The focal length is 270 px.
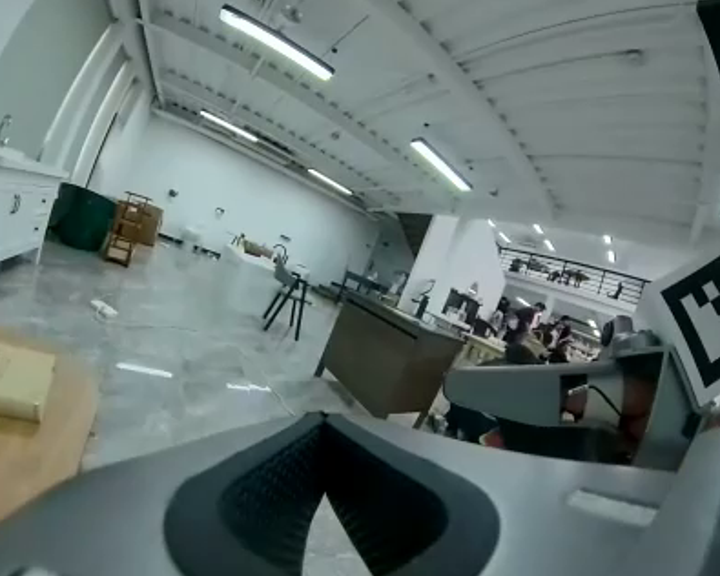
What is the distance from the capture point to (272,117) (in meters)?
3.984

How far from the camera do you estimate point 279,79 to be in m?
2.731

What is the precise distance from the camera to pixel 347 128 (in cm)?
341.5

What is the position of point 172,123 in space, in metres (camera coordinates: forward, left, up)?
(3.751, 3.271, 2.968)

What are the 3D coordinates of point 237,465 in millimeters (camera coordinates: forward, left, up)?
(62, 31, -48)

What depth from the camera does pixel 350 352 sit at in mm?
1886

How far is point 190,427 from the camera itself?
3.169ft

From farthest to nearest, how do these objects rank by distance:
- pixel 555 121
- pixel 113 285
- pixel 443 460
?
pixel 555 121 → pixel 113 285 → pixel 443 460

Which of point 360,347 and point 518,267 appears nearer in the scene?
point 360,347

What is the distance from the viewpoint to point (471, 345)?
293.1 centimetres

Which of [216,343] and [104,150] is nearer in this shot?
[216,343]

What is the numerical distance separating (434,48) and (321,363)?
8.645ft

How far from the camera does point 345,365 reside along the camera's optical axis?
1.882 metres

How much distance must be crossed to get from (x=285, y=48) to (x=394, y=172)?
294.1cm

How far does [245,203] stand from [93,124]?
2.716 m

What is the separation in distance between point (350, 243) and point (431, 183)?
71.42 inches

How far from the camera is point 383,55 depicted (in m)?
2.051

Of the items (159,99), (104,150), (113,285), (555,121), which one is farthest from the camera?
(159,99)

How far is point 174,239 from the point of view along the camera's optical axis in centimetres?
424.5

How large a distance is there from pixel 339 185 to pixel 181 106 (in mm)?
3323

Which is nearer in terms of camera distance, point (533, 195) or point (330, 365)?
point (330, 365)

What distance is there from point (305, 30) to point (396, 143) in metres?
2.038

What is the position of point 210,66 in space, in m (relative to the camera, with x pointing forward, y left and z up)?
(2.799, 1.972, 3.079)
